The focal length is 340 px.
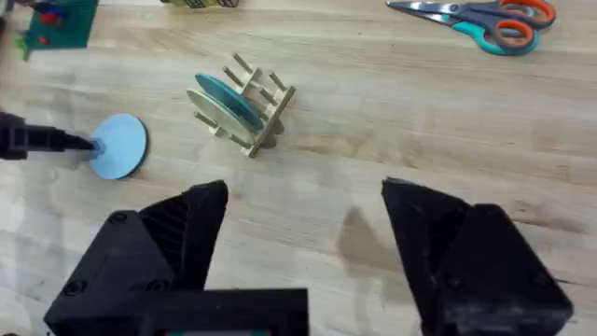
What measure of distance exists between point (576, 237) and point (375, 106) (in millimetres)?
285

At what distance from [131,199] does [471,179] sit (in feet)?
1.678

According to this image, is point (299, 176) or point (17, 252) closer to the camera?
point (299, 176)

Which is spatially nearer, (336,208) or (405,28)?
(336,208)

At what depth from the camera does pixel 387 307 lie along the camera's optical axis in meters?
0.427

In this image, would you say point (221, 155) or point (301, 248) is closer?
point (301, 248)

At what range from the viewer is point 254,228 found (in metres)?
0.495

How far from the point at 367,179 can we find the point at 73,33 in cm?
64.5

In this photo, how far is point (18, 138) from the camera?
1.610ft

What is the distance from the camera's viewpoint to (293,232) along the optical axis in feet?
1.569

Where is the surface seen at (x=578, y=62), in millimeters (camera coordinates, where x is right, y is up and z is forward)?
(350, 128, 431)

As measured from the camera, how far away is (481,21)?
45.4cm

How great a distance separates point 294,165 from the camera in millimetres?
499

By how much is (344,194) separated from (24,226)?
572mm

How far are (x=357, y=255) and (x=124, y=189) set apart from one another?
0.395 m

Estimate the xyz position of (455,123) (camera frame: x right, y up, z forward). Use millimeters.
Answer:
(203, 52, 453)

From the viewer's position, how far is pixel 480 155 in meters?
0.437

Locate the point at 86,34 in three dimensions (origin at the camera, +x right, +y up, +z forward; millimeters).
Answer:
(-423, 253, 666)

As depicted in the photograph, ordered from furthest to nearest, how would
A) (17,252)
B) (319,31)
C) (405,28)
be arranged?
(17,252)
(319,31)
(405,28)

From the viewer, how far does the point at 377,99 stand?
0.488m

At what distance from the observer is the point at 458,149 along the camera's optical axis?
0.445 meters

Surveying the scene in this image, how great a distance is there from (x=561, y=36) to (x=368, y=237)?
0.362 m

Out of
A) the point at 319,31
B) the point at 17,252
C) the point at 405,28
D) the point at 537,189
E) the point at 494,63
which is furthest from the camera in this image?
the point at 17,252
